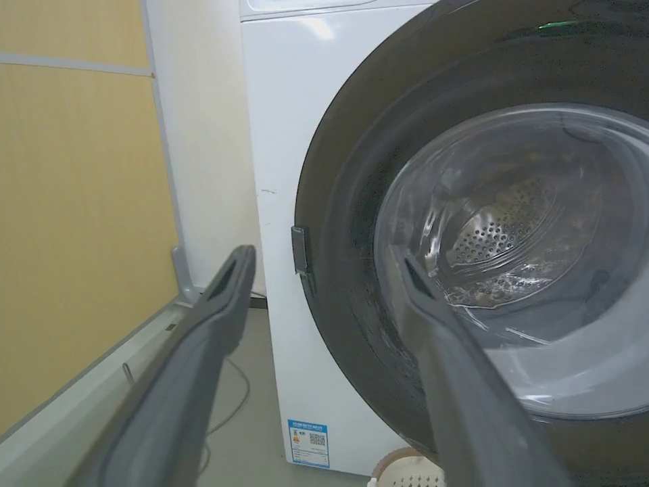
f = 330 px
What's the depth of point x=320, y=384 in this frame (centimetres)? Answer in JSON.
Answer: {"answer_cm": 52.6}
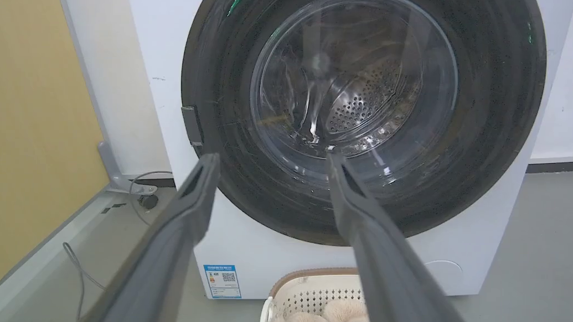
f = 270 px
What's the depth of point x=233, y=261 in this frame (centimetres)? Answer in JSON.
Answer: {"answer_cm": 57.8}
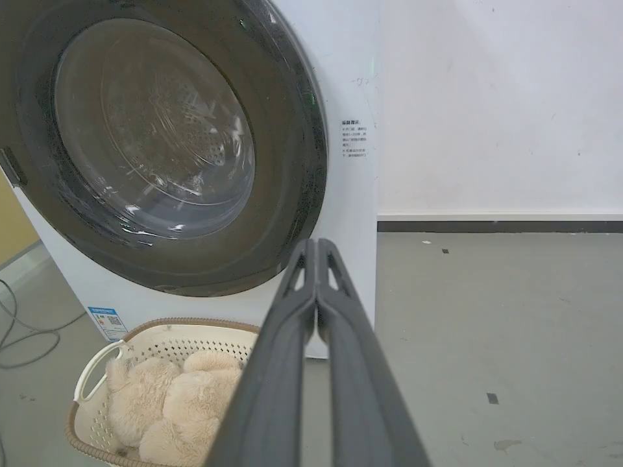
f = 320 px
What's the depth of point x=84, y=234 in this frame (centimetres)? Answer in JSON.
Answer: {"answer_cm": 51.9}
